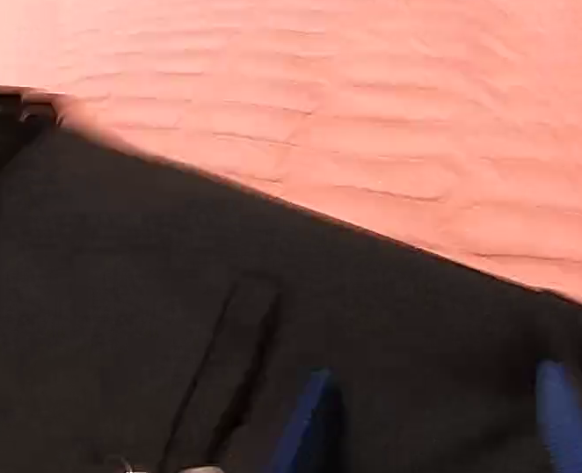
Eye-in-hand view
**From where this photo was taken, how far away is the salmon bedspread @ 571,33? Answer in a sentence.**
Seen from the camera, the salmon bedspread @ 571,33 lies at a depth of 9.4 in.

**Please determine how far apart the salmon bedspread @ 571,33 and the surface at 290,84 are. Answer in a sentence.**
The estimated distance from the surface at 290,84 to the salmon bedspread @ 571,33 is 5.9 in.

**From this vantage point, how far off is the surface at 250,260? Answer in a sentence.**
The z-distance from the camera to the surface at 250,260 is 8.0 in.

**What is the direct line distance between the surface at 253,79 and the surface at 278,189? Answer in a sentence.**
Between the surface at 253,79 and the surface at 278,189, the distance is 3.4 in.

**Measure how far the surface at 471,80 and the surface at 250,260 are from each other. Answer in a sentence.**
The distance separating the surface at 471,80 and the surface at 250,260 is roughly 5.3 in.

